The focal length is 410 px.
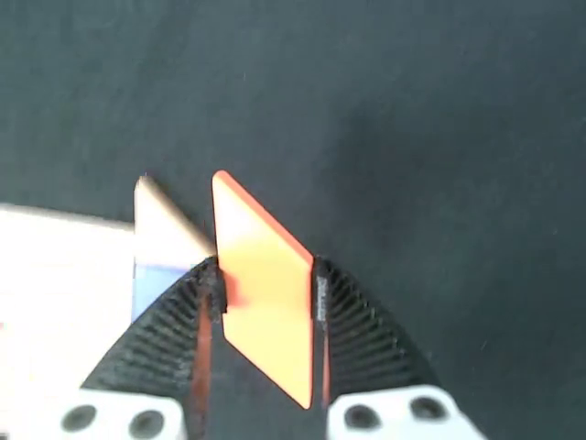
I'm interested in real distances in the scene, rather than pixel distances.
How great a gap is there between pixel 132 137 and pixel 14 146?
0.167 feet

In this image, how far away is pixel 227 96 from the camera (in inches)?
6.37

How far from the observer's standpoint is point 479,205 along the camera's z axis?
0.568 feet

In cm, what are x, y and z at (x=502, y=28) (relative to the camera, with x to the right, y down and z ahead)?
(7.8, -6.7, 15.1)

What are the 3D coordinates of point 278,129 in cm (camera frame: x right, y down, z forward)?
(-0.4, -3.3, 16.5)

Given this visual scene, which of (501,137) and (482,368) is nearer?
(501,137)

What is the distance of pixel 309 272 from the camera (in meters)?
0.12

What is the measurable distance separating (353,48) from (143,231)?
110mm

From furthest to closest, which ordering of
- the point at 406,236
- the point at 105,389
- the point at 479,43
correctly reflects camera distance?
1. the point at 406,236
2. the point at 479,43
3. the point at 105,389

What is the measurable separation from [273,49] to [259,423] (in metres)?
0.18

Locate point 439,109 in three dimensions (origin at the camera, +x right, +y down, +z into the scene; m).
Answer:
(0.059, -0.040, 0.161)

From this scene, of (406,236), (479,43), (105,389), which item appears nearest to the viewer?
(105,389)

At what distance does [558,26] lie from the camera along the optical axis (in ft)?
0.49

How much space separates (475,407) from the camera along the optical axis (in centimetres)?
20.8

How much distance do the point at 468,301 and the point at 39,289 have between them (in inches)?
7.73

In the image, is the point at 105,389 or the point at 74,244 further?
the point at 74,244

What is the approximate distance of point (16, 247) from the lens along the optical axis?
18.7cm

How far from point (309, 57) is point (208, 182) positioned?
64mm

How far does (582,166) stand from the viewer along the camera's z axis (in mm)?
166

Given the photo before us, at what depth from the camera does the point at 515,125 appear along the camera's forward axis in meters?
0.16

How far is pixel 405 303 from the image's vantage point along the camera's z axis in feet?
0.62

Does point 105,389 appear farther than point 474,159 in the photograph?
No

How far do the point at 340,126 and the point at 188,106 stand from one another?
0.198ft
